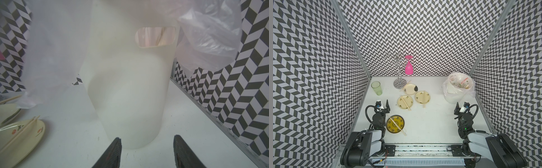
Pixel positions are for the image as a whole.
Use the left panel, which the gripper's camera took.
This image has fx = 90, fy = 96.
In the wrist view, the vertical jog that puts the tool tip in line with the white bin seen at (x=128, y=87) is 3 cm up.
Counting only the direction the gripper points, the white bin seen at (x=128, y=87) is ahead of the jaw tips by 5 cm.
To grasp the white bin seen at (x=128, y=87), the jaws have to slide left.
